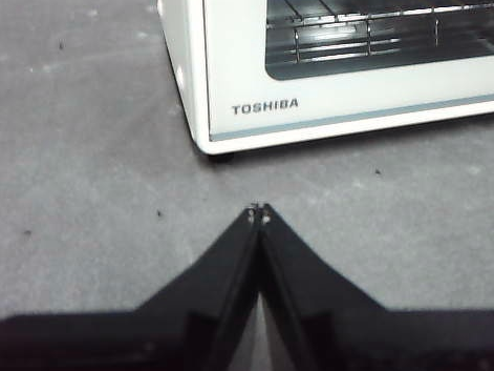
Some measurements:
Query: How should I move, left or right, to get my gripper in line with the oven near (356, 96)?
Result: right
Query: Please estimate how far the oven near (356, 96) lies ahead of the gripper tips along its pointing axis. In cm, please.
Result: 17.9
